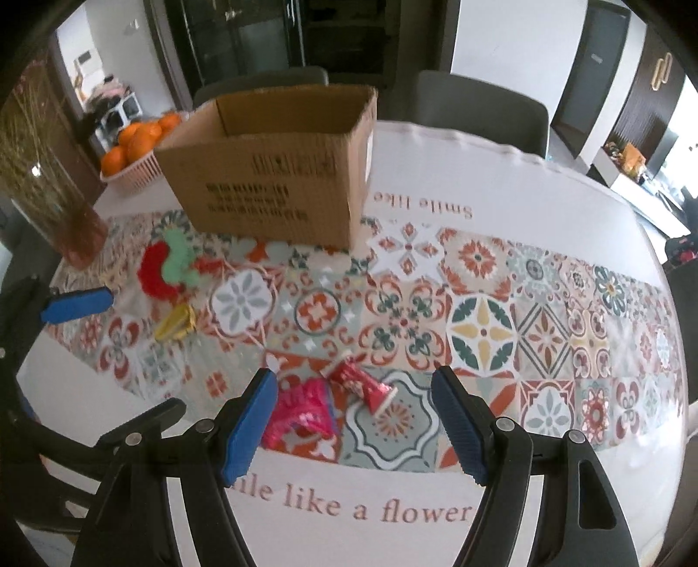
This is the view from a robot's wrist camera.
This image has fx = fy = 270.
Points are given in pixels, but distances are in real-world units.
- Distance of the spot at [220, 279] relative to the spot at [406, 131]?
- 0.443m.
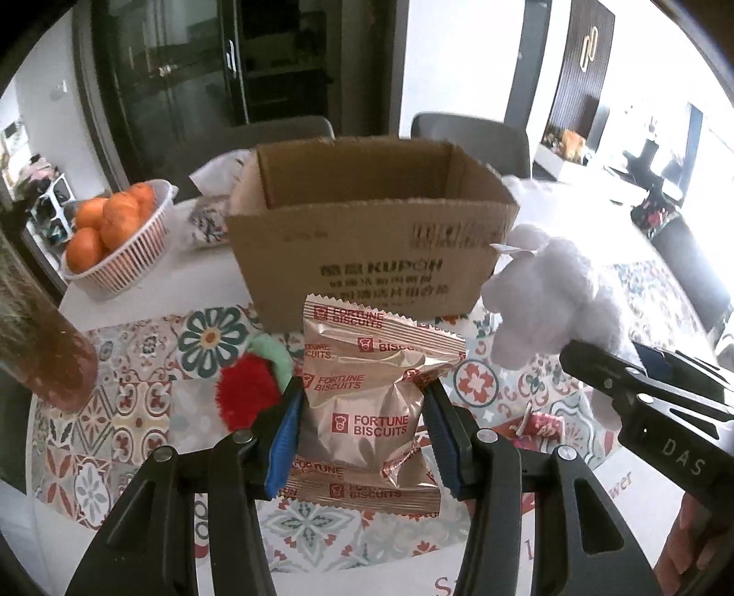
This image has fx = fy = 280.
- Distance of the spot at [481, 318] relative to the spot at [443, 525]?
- 0.232m.
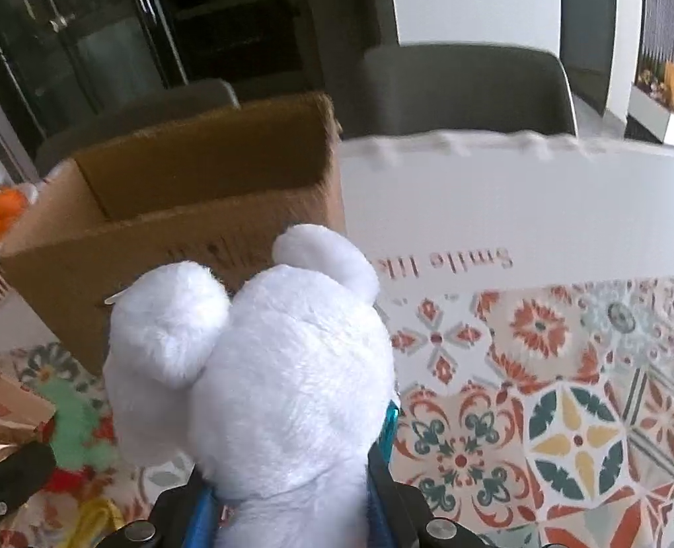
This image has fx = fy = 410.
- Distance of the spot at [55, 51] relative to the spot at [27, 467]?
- 1.656m.
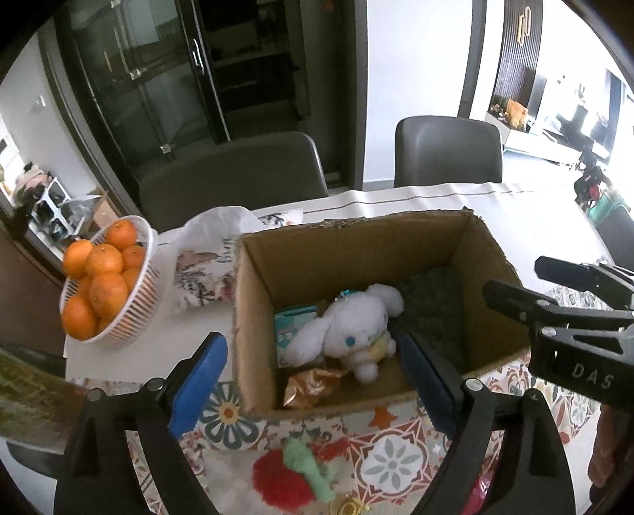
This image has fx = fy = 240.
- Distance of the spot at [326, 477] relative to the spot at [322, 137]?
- 1.617m.
